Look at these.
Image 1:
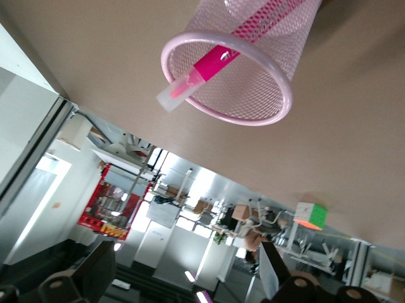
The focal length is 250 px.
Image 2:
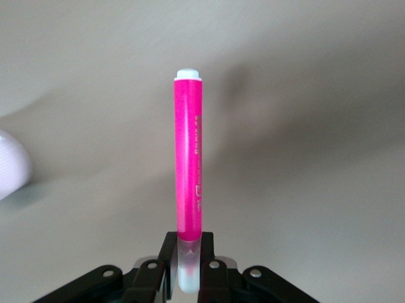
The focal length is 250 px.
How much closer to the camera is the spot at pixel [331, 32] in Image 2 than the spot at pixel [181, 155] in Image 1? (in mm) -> 604 mm
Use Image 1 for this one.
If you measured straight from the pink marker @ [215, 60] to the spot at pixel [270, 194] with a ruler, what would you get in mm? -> 719 mm
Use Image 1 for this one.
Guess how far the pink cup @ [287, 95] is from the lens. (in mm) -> 121 mm
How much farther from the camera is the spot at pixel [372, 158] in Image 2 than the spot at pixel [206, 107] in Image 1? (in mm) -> 30 mm
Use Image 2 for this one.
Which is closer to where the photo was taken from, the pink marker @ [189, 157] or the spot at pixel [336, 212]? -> The pink marker @ [189, 157]
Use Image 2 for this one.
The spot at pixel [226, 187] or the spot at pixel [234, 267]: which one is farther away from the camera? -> The spot at pixel [226, 187]
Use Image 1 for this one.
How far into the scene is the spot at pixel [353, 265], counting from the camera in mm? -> 895 mm
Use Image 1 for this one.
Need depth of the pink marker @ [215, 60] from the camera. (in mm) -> 148 mm
